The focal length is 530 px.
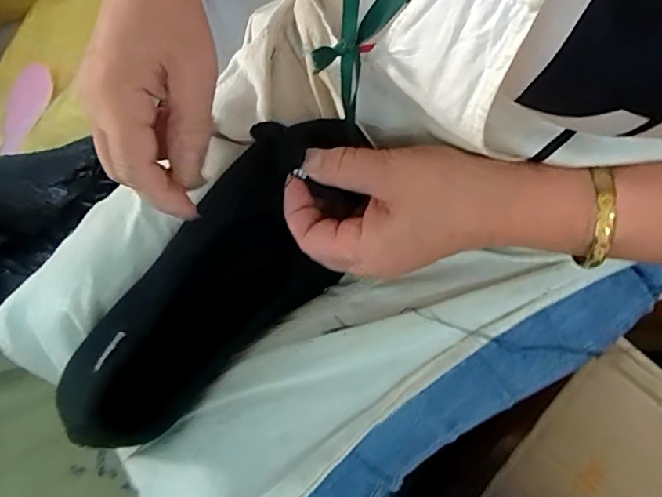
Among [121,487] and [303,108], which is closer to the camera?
[303,108]

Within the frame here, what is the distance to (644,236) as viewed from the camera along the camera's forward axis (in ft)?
0.821

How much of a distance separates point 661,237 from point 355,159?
5.88 inches

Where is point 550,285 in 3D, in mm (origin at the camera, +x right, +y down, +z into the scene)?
(132, 23, 323)

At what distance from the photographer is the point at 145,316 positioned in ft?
0.938

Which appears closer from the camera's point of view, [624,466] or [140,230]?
[140,230]

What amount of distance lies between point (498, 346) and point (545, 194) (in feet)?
0.339

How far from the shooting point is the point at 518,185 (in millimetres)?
255

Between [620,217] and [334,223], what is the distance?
0.455 feet

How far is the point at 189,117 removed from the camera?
0.278 metres

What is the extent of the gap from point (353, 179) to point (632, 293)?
0.702 feet

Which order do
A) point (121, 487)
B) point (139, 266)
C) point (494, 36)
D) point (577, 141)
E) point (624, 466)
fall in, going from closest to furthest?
point (494, 36) < point (577, 141) < point (139, 266) < point (624, 466) < point (121, 487)

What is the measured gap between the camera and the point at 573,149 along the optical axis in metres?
0.256

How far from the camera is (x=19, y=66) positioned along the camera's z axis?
864mm

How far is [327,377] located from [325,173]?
4.40 inches

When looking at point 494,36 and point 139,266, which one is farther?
point 139,266

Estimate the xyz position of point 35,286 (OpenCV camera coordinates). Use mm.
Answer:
(-200, 26, 347)

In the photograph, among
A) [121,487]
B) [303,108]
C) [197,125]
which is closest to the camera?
[197,125]

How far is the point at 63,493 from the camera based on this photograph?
0.697 m

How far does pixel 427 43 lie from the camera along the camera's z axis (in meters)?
0.197

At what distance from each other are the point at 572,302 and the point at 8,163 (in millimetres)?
564

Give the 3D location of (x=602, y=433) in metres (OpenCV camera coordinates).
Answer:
(0.226, 0.153, 0.446)

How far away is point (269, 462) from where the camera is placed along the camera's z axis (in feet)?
0.855
